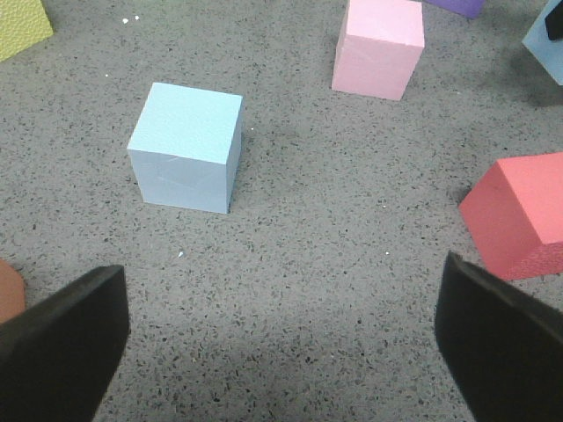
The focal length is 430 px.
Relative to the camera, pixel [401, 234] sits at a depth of 0.31 metres.
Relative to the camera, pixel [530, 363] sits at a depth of 0.07 metres.
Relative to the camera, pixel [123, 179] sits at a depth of 0.32 metres.
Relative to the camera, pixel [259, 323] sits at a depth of 0.27 metres.
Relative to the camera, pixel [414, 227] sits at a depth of 0.32 metres.
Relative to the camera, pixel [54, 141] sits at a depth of 0.33 metres.
